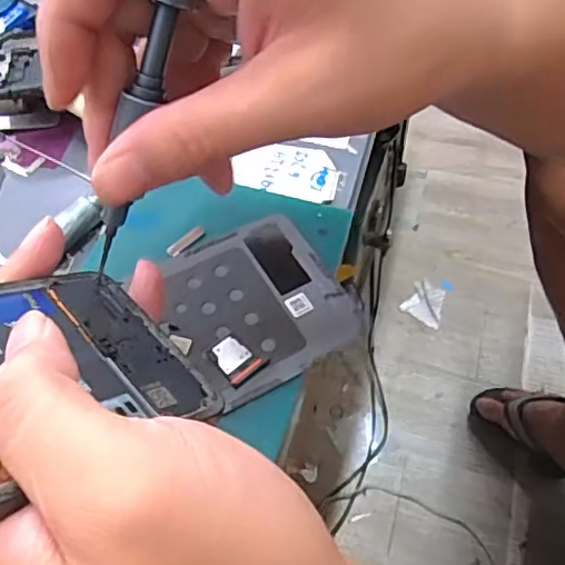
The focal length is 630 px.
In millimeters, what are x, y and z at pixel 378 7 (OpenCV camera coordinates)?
(28, -80, 177)

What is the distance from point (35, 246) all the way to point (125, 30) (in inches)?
3.10

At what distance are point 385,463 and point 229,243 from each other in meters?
0.77

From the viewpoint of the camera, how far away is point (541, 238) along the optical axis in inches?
25.62

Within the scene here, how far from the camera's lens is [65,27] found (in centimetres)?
17.3

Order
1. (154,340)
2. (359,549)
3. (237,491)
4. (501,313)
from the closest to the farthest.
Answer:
(237,491), (154,340), (359,549), (501,313)

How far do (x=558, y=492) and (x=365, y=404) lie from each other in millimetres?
287

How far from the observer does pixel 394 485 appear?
96.1 centimetres

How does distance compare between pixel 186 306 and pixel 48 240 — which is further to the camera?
pixel 186 306

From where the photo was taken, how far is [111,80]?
0.640ft

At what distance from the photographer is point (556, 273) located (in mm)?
660

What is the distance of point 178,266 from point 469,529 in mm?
801

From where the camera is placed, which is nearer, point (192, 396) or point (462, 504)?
point (192, 396)

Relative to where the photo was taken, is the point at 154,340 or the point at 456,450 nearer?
the point at 154,340

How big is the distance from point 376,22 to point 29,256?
135 mm

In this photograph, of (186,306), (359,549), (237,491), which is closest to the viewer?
(237,491)

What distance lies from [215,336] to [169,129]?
3.90 inches

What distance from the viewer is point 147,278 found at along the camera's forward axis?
23.3 cm

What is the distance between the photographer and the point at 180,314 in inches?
10.21

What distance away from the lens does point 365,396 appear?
3.343ft

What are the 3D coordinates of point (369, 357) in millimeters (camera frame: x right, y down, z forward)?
(140, 119, 1050)

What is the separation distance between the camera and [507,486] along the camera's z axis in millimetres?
952

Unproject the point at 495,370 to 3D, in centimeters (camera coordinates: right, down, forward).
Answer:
(34.0, 13.9, 105.5)
